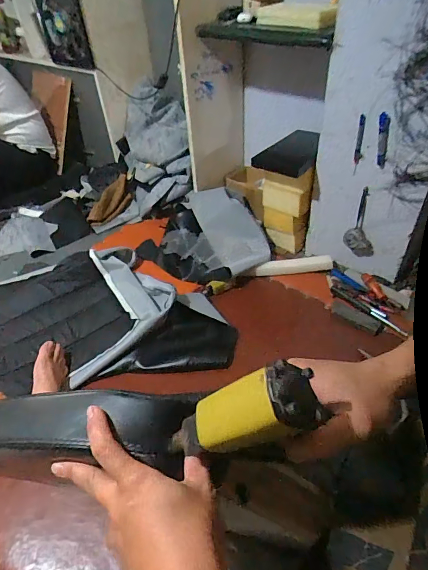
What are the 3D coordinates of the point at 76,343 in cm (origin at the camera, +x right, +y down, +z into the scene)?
(-37.9, 16.3, 102.7)

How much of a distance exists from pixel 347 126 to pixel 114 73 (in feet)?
3.044

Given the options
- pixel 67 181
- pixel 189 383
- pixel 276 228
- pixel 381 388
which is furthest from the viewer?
pixel 67 181

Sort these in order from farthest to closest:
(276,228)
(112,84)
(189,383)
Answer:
(112,84) → (276,228) → (189,383)

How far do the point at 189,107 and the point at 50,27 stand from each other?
0.719 meters

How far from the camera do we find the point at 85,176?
5.522ft

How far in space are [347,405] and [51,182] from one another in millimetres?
1717

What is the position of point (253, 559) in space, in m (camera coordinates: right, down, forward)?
(0.044, 0.305, 0.413)

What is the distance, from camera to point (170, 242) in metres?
1.316

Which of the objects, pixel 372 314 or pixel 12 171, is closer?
pixel 372 314

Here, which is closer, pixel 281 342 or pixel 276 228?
pixel 281 342

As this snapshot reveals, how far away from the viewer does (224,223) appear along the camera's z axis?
1345 millimetres

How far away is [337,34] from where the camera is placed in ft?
3.248

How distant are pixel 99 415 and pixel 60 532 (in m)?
0.560

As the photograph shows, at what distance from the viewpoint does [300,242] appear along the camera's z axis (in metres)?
1.322

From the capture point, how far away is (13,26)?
69.55 inches

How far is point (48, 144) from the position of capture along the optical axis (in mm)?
1582

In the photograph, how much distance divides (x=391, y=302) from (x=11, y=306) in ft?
3.656

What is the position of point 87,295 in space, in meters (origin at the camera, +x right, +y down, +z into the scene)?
(-0.377, 0.031, 1.105)

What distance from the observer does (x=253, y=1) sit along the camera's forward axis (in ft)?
3.860

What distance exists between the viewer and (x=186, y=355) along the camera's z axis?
3.272ft

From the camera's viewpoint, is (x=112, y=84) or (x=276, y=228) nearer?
(x=276, y=228)

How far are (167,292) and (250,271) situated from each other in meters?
0.313
